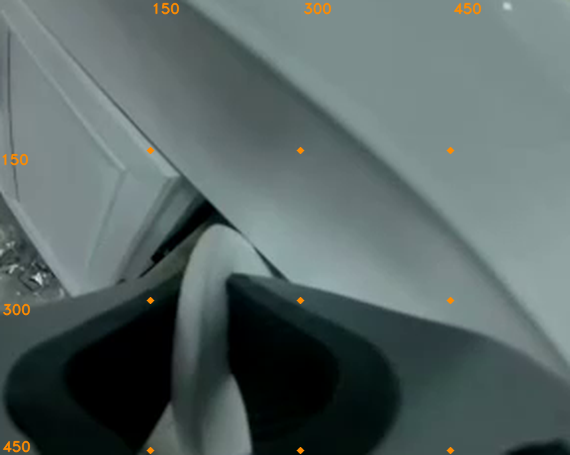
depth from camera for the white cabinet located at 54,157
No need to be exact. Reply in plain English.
Depth: 233 millimetres.
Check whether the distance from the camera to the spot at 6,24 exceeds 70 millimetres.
Yes
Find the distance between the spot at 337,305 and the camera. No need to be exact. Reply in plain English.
Depth: 94 millimetres.
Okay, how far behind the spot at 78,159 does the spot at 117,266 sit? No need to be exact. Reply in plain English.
About 77 millimetres.
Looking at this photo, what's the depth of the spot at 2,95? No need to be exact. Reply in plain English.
Estimated at 226 millimetres.
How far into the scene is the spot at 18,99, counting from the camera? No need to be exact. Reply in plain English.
Its depth is about 215 millimetres.
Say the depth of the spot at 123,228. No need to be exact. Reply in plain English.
Roughly 234 millimetres.
